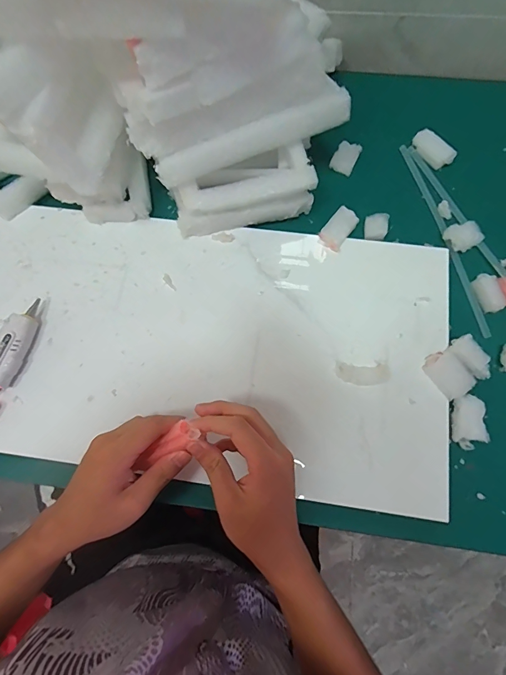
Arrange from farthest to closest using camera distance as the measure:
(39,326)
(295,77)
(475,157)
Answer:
(475,157)
(39,326)
(295,77)

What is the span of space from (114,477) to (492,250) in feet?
1.561

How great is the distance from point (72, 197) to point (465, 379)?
1.568ft

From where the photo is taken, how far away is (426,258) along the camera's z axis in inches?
17.17

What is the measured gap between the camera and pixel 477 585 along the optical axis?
3.207 feet

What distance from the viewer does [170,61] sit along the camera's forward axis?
0.967ft

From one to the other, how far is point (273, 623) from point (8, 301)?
1.585 ft

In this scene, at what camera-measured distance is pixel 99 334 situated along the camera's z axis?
0.427m

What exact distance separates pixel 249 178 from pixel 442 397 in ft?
1.027

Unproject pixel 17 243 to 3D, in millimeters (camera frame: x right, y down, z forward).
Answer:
(-292, -117, 459)

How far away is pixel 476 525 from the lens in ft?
1.197

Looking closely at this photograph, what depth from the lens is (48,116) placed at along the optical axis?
0.313 m

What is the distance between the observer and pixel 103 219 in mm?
453

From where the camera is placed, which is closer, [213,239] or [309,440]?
[309,440]

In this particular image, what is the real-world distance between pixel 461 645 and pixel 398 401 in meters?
0.981

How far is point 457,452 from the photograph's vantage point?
38.3 centimetres

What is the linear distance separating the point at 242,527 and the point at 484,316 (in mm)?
344

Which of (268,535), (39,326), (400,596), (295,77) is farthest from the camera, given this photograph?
(400,596)

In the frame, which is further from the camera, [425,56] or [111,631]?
[425,56]

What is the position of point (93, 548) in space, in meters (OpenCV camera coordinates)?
(-0.216, 0.286, 0.501)

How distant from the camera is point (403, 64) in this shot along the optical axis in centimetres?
51.3

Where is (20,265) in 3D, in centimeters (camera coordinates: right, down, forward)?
(-27.9, -8.6, 44.5)

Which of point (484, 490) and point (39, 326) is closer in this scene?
point (484, 490)
